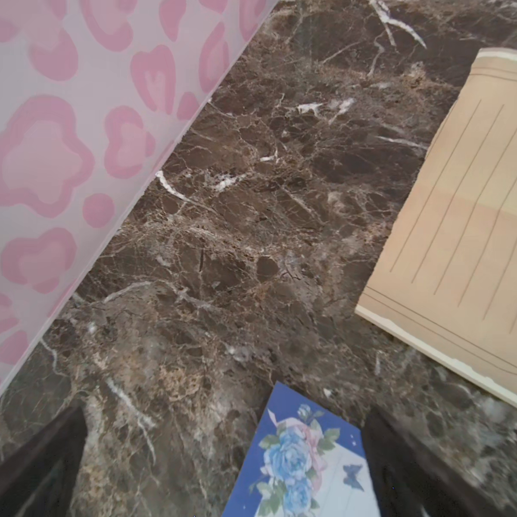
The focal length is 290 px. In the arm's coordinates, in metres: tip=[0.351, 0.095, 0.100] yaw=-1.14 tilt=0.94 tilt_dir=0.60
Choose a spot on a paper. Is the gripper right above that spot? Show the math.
Paper: at (507, 278)
Going straight down, the gripper lands at: (254, 415)
Offset right in the picture ≈ 0.146 m
Offset up in the picture ≈ 0.063 m
Picture right, in the arm's axes = (cos(yaw), sin(yaw)) = (cos(-1.14), sin(-1.14)) = (0.418, -0.909)
Picture up, in the arm's axes = (-sin(yaw), cos(yaw)) = (0.909, 0.418)
Move = offset right · picture right + offset up · picture up = 0.146 · (0.418, -0.909) + 0.063 · (0.909, 0.418) = (0.118, -0.106) m
New position = tip + move = (0.351, 0.095) + (0.118, -0.106) = (0.469, -0.011) m
Distance to move = √(0.118² + (-0.106)²) = 0.159 m
Lined up (within 0.02 m)? 0.159 ≥ 0.02, so no
